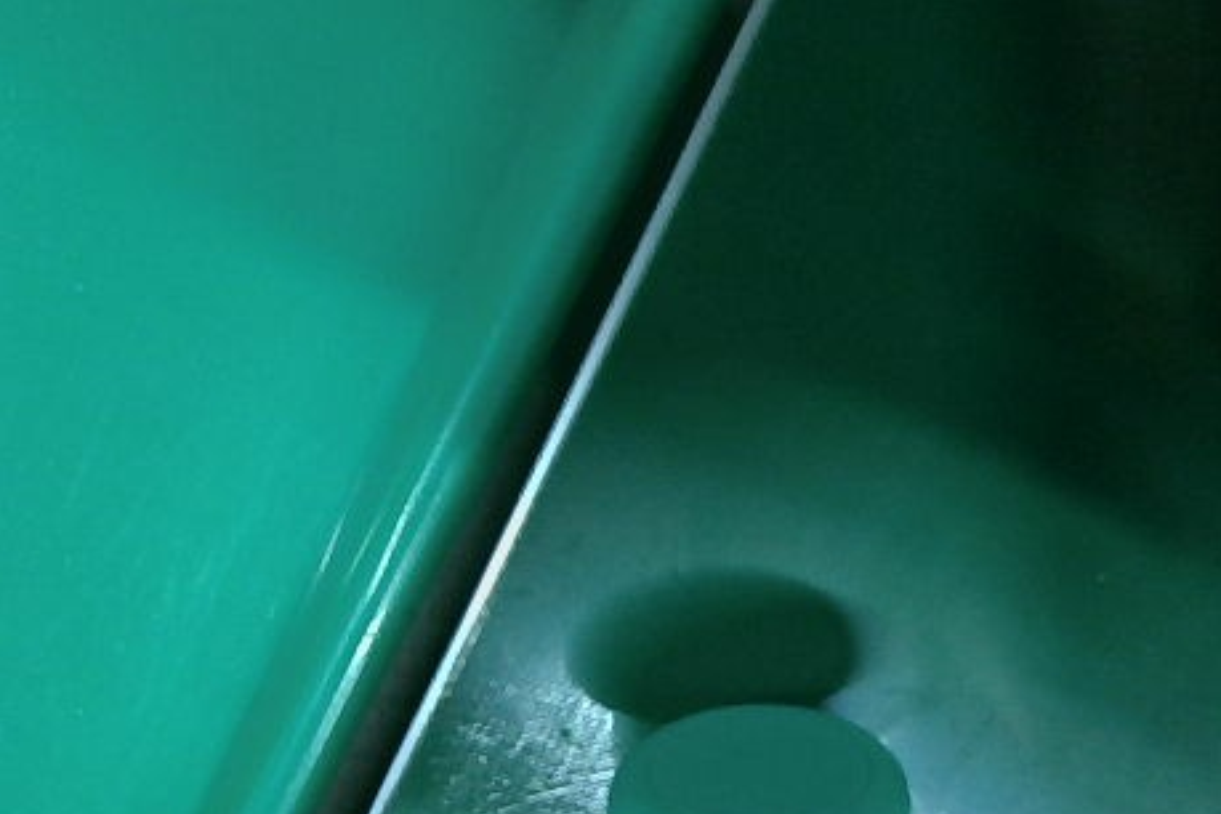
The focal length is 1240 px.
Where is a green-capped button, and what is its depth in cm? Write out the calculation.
Pixel: (754, 799)
Edge pixels: (610, 802), (908, 802)
Size in pixels = 908 − 610 = 298 px
Physical size ≈ 3.7 cm
Distance = focal length × physical size ÷ size in pixels = 1240 × 3.7 ÷ 298 = 15.4 cm
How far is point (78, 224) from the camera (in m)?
0.209
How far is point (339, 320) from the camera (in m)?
0.217
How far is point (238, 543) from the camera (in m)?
0.228
